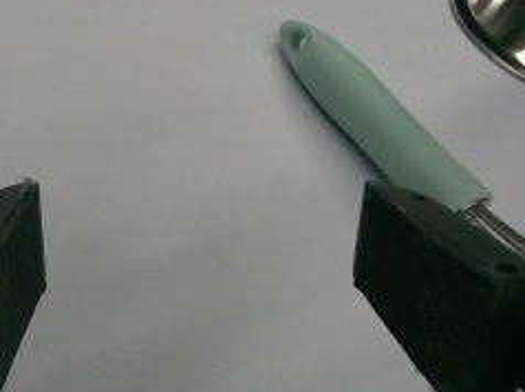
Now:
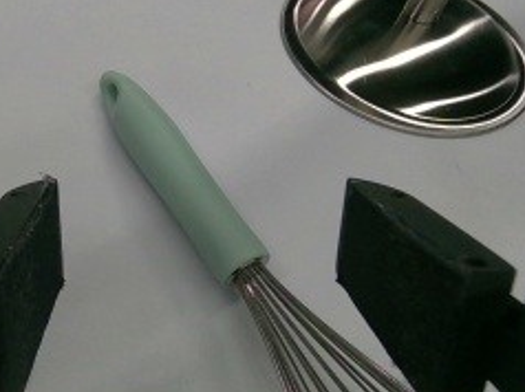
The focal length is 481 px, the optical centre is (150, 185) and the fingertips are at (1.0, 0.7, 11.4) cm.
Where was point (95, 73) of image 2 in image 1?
[273, 22]
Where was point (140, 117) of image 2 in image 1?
[334, 62]
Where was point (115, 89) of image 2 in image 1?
[301, 36]
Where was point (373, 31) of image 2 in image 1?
out of view
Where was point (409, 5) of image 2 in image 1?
out of view
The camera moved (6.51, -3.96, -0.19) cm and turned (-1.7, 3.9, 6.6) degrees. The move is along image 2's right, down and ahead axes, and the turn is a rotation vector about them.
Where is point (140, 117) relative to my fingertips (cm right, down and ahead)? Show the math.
In image 1: (334, 62)
Lens distortion: small
With the camera's turn undone = (334, 62) rotated by (1.7, -3.9, -6.6) degrees = (283, 31)
Parallax in x = 283 - 140 = 143 px
Pixels from centre = 283 - 150 = 133 px
Depth = (focal length · move right - pixels from centre · move ahead) / parallax = (481 · 6.51 - 133 · (-0.19)) / 143 = (3131.31 - (-25.27)) / 143 = 3156.58 / 143 = 22.1 cm
Right of the camera = (x - centre x) · depth / focal length = (140 - 150) · 22.1 / 481 = -0.5 cm
Down from the camera = (y - centre y) · depth / focal length = (117 - 185) · 22.1 / 481 = -3.1 cm
From the fingertips = (right, down, depth) - fingertips = (-0.5, -3.1, 22.1) - (1.0, 0.7, 11.4) = (-1.5, -3.8, 10.7) cm
Between the fingers? no
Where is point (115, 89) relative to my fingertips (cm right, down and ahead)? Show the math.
In image 1: (301, 36)
Lens distortion: small
With the camera's turn undone = (301, 36) rotated by (1.7, -3.9, -6.6) degrees = (248, 9)
Parallax in x = 248 - 115 = 133 px
Pixels from centre = 248 - 150 = 98 px
Depth = (focal length · move right - pixels from centre · move ahead) / parallax = (481 · 6.51 - 98 · (-0.19)) / 133 = (3131.31 - (-18.62)) / 133 = 3149.93 / 133 = 23.7 cm
Right of the camera = (x - centre x) · depth / focal length = (115 - 150) · 23.7 / 481 = -1.7 cm
Down from the camera = (y - centre y) · depth / focal length = (89 - 185) · 23.7 / 481 = -4.7 cm
From the fingertips = (right, down, depth) - fingertips = (-1.7, -4.7, 23.7) - (1.0, 0.7, 11.4) = (-2.7, -5.4, 12.3) cm
Between the fingers? no
